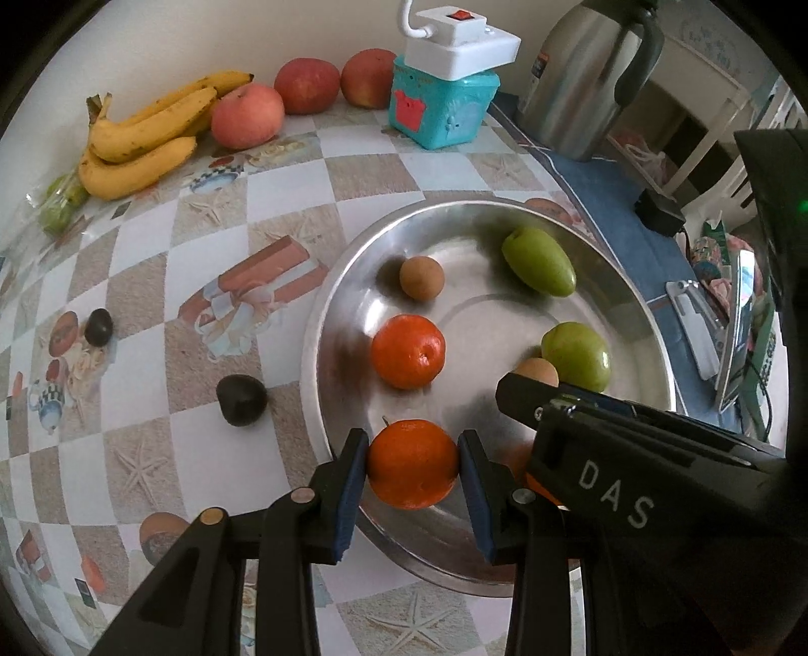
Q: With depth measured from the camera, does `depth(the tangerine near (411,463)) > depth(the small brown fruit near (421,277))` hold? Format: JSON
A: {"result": "no"}
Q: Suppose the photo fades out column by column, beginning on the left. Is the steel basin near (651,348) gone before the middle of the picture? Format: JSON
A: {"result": "no"}
